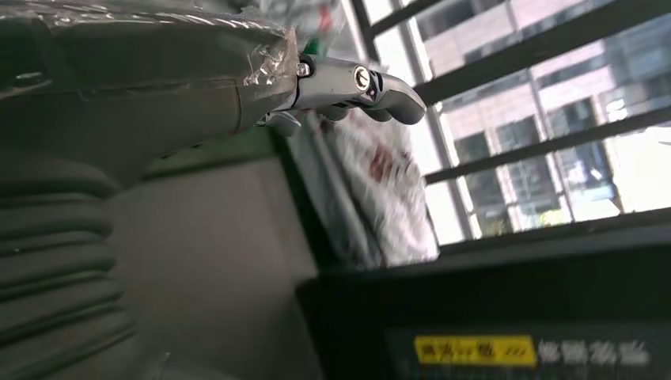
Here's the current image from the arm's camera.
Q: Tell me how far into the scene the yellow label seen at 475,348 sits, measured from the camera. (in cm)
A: The yellow label seen at 475,348 sits about 29.8 centimetres away.
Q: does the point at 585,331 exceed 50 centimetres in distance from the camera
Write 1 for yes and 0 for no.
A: 0
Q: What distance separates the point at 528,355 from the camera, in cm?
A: Approximately 27.6 centimetres.
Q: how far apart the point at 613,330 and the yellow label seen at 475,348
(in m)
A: Approximately 0.103 metres.
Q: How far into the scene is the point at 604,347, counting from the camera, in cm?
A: 24.9 centimetres from the camera.
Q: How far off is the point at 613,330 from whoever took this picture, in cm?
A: The depth is 24.4 centimetres.
